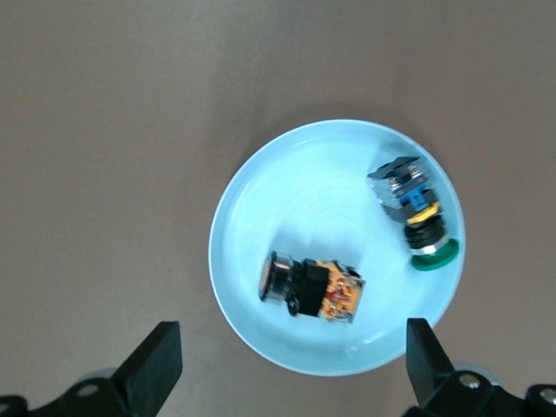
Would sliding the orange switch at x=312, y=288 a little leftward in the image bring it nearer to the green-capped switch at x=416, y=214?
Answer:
no
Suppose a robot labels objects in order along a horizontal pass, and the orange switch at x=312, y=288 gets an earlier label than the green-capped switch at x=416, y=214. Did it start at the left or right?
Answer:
left
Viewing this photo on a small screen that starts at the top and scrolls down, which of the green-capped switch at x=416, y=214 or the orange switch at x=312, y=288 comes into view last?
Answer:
the orange switch
